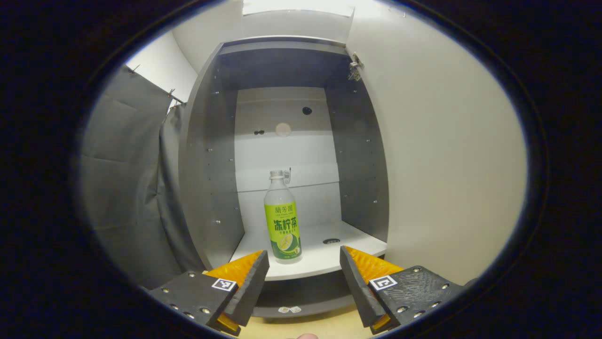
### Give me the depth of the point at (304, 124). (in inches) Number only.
18.4

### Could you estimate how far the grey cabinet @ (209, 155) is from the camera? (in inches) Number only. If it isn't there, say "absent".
9.4

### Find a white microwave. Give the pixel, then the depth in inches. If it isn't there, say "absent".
absent

